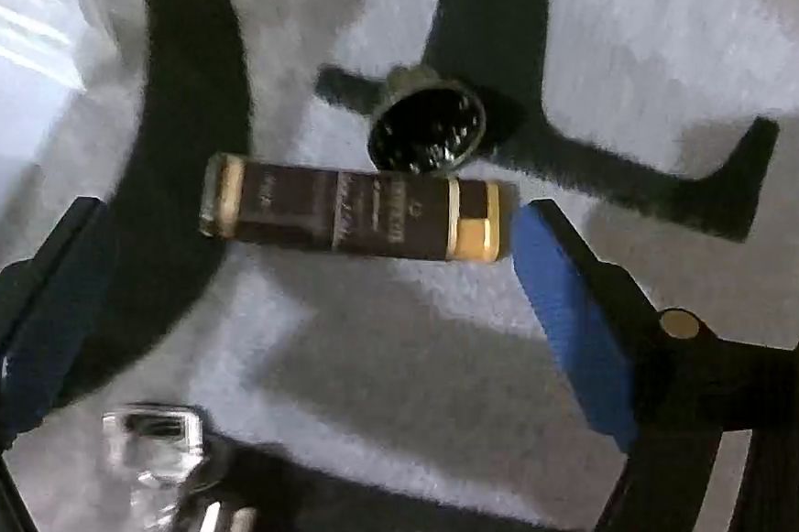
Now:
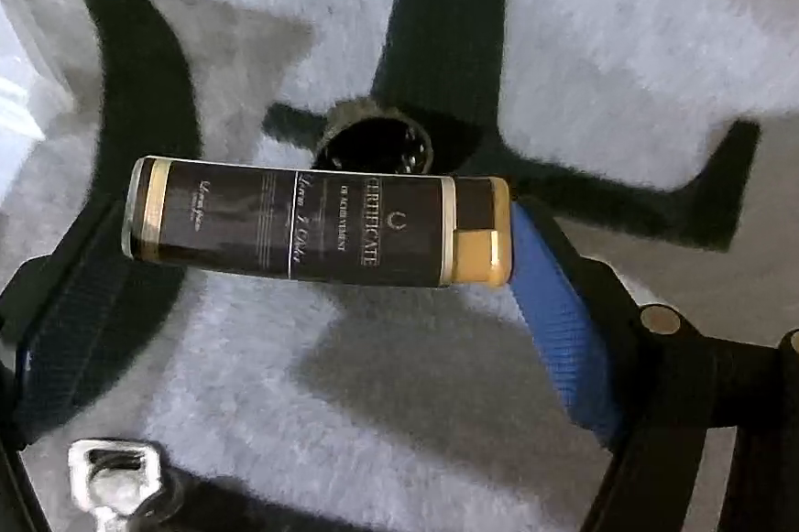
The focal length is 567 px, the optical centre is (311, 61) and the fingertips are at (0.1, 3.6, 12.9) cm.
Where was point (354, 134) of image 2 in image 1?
[411, 103]
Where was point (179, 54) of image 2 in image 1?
[228, 9]
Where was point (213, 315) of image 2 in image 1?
[260, 278]
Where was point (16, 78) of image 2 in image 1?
[59, 25]
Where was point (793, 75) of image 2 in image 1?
out of view
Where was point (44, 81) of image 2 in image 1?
[92, 30]
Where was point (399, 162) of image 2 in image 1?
[450, 133]
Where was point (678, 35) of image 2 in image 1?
[709, 31]
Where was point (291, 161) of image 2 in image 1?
[343, 126]
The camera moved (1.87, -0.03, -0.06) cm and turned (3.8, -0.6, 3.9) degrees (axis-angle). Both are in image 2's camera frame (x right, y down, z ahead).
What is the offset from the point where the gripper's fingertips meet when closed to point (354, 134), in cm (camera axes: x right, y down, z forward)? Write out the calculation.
In image 1: (411, 103)
Lens distortion: small
Without the rotation = (411, 103) rotated by (-3.8, 0.6, -3.9) degrees = (422, 134)
Parallax in x = 422 - 354 = 68 px
Pixels from centre = 422 - 311 = 111 px
Depth = (focal length · move right - pixels from centre · move ahead) / parallax = (567 · 1.87 - 111 · (-0.06)) / 68 = (1060.29 - (-6.66)) / 68 = 1066.95 / 68 = 15.7 cm
Right of the camera = (x - centre x) · depth / focal length = (354 - 311) · 15.7 / 567 = 1.2 cm
Down from the camera = (y - centre y) · depth / focal length = (134 - 61) · 15.7 / 567 = 2.0 cm
Offset = (right, down, depth) - fingertips = (1.2, 2.0, 15.7) - (0.1, 3.6, 12.9) = (1.1, -1.6, 2.8) cm
Between the fingers? no
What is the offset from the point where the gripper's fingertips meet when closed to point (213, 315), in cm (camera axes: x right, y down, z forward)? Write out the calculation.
In image 1: (260, 278)
Lens distortion: too large to triangulate
Depth ≈ 13.9 cm
Right of the camera ≈ -2.6 cm
Down from the camera ≈ 6.8 cm
Offset = (right, down, depth) - fingertips = (-2.6, 6.8, 13.9) - (0.1, 3.6, 12.9) = (-2.7, 3.2, 1.0) cm
Between the fingers? no
